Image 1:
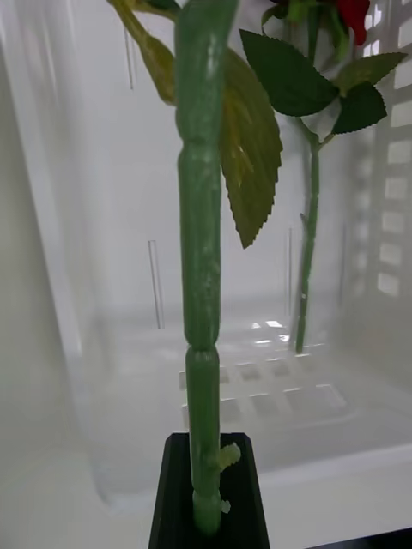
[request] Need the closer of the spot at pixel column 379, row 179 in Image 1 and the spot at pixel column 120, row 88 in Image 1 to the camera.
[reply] the spot at pixel column 120, row 88 in Image 1
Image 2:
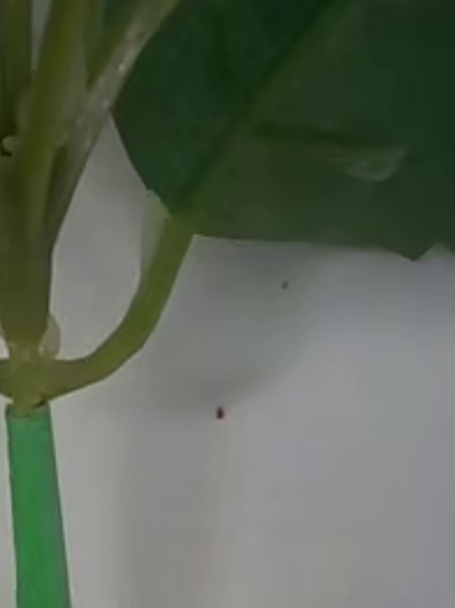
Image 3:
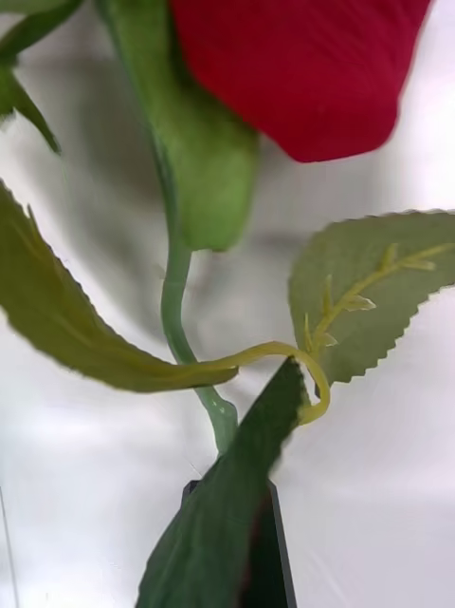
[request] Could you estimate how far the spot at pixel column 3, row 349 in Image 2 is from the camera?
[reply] approximately 3.4 inches
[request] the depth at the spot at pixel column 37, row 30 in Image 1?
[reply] approximately 8.1 inches
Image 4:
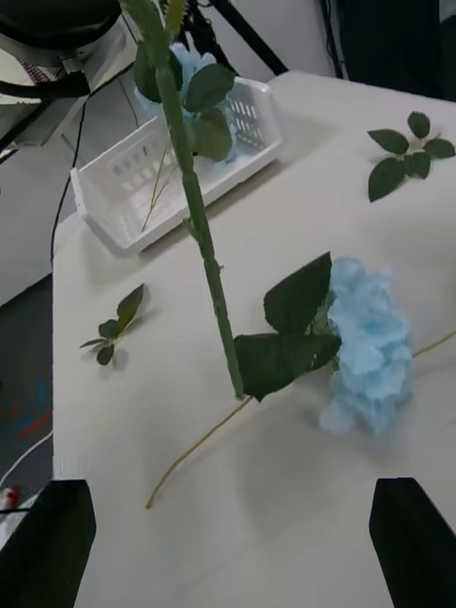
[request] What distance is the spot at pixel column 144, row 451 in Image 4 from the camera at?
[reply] approximately 15.6 inches
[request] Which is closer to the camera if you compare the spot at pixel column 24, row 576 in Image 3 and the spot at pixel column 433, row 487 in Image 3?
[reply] the spot at pixel column 433, row 487 in Image 3
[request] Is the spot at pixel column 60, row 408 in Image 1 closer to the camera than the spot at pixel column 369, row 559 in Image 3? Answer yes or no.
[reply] no
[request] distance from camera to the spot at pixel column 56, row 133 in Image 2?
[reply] approximately 3.0 inches
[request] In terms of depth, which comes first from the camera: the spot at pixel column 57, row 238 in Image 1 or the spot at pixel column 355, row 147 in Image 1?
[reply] the spot at pixel column 57, row 238 in Image 1
